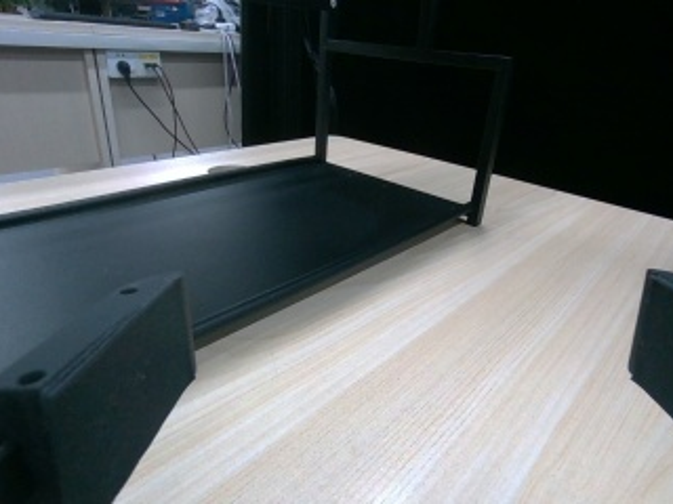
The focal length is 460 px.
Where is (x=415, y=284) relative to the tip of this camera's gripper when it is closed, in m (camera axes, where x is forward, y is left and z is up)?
(0.188, -0.034, -0.014)

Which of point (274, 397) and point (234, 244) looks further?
point (234, 244)

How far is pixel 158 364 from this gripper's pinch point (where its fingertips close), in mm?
59

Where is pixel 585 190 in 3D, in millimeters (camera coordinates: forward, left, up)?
(1034, -590, 147)

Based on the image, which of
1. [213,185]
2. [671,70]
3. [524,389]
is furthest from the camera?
[671,70]

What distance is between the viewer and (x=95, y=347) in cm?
6.9

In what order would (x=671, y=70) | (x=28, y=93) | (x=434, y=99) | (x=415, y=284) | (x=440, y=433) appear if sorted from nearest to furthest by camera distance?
(x=440, y=433), (x=415, y=284), (x=671, y=70), (x=434, y=99), (x=28, y=93)

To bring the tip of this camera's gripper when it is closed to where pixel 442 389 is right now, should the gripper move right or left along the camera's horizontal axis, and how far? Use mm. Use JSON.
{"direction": "right", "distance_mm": 30}

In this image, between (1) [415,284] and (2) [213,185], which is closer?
(1) [415,284]

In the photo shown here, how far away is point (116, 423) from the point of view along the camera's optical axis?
0.072 meters

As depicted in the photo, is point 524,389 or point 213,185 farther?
point 213,185

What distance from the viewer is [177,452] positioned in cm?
17.4

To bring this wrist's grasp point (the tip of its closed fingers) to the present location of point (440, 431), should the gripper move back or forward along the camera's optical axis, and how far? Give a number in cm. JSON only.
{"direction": "forward", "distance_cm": 7.2}

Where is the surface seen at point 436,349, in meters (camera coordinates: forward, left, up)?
(0.236, -0.053, -0.051)

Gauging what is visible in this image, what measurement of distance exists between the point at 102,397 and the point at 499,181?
51.8 centimetres

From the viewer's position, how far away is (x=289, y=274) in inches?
11.34

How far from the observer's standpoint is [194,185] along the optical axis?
0.422 metres

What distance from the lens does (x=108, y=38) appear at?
58.10 inches

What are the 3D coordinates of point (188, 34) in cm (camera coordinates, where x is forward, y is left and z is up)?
(170.4, 53.5, 79.2)

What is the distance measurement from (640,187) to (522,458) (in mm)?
1013

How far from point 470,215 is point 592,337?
171 millimetres

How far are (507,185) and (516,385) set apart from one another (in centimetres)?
35.2

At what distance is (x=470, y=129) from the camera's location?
46.94 inches

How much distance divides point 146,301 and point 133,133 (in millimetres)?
1746

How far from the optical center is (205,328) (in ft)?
0.751

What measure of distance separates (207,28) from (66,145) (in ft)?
2.428

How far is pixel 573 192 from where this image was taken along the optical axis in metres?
1.054
